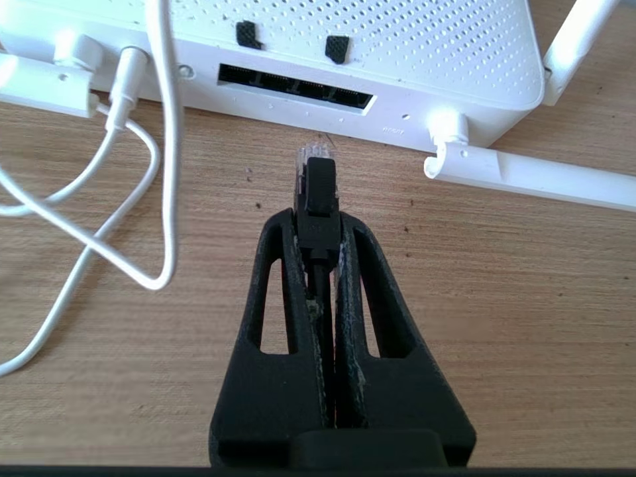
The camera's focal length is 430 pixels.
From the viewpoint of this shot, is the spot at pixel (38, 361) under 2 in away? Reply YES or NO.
NO
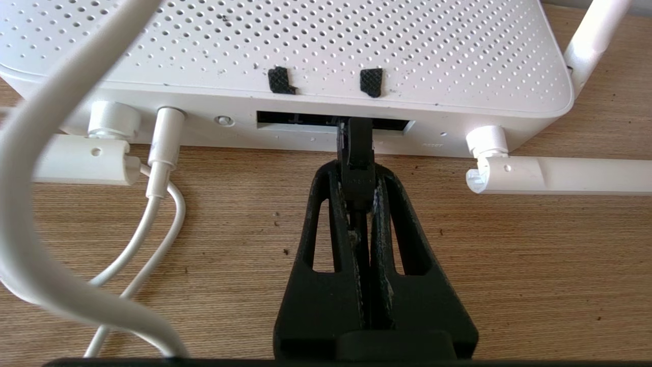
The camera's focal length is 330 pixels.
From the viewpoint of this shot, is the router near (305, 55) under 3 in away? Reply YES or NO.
NO
